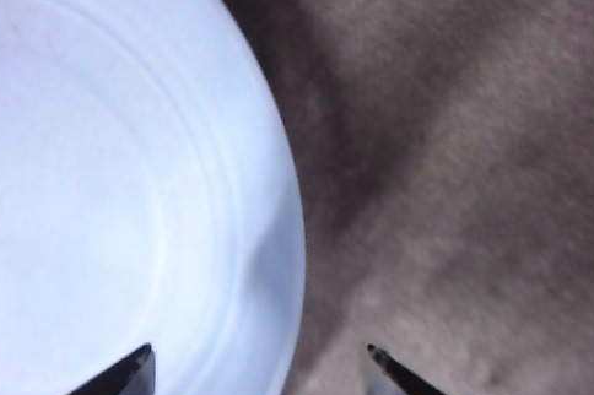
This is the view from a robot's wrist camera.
Prompt: Forward gap along the gripper's axis between gripper tips and the plate at (x=48, y=206)?
Response: 47 millimeters

Prompt: Looking through the gripper camera, what's the vertical distance between the gripper's aim line and the plate at (x=48, y=206)?
Response: up 24 millimeters

Prompt: Is the plate at (x=48, y=206) positioned to the left or right of the gripper in this frame?
Response: left

